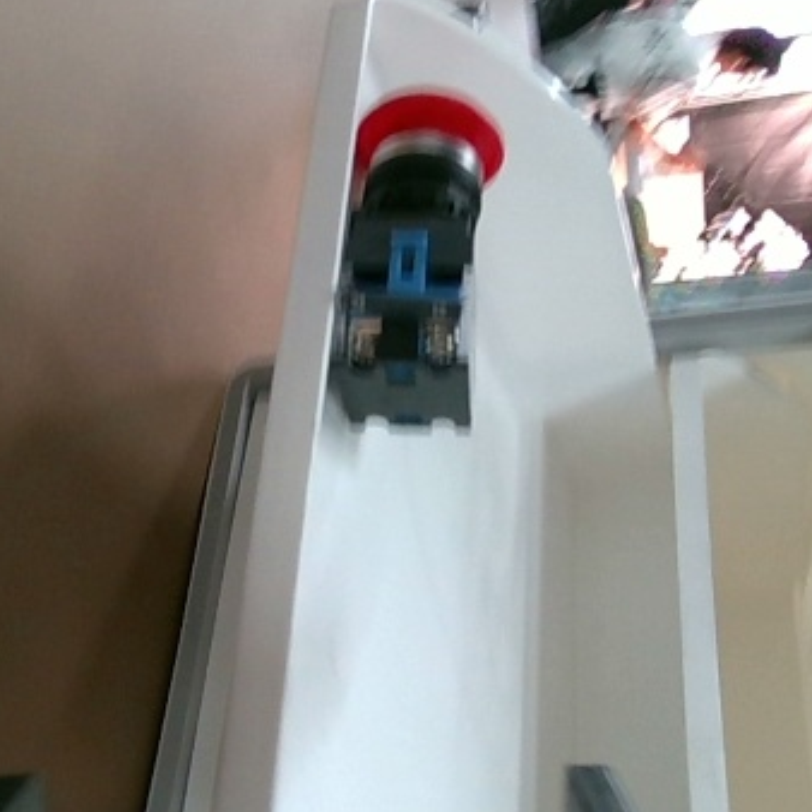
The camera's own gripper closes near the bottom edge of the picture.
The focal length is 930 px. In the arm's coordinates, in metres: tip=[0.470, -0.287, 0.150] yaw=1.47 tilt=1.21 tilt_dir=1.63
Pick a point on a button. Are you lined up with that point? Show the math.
Button: at (409, 265)
Spot straight below the gripper: (261, 789)
Gap right in the picture: about 0.056 m
Gap up in the picture: about 0.107 m
Picture right, in the arm's axes = (cos(yaw), sin(yaw)) = (cos(1.47), sin(1.47)) = (0.101, 0.995)
Picture up, in the arm's axes = (-sin(yaw), cos(yaw)) = (-0.995, 0.101)
Move = gap right * picture right + gap up * picture up = 0.056 * (0.101, 0.995) + 0.107 * (-0.995, 0.101) = (-0.101, 0.067) m
New position = tip + move = (0.470, -0.287) + (-0.101, 0.067) = (0.369, -0.220) m
Length of the move = sqrt((-0.101)^2 + 0.067^2) = 0.121 m
Lined up (within 0.02 m)? 0.121 >= 0.02, so no
